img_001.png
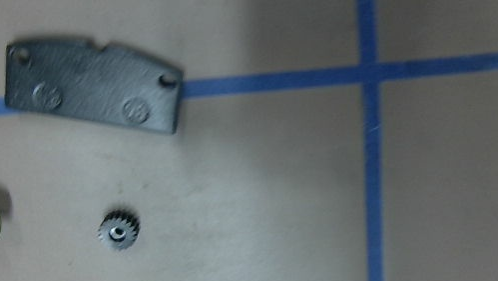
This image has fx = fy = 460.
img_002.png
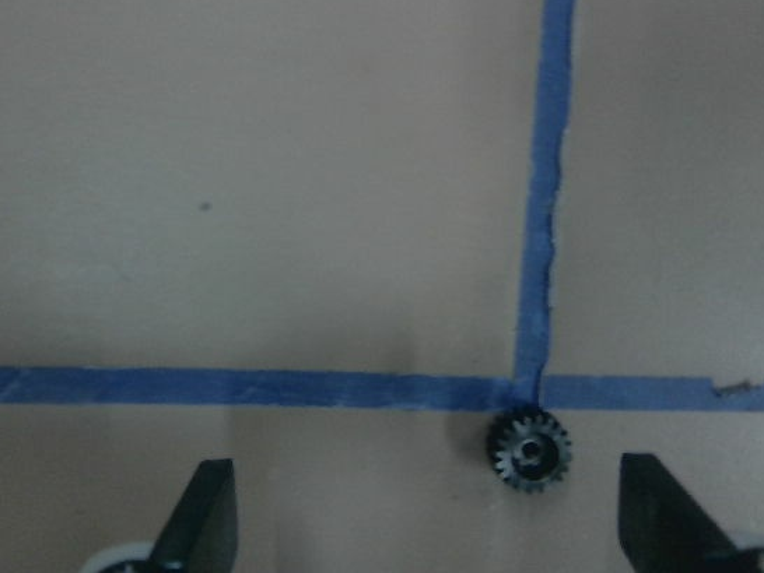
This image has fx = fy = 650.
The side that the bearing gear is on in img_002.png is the right.
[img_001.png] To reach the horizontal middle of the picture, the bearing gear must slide right.
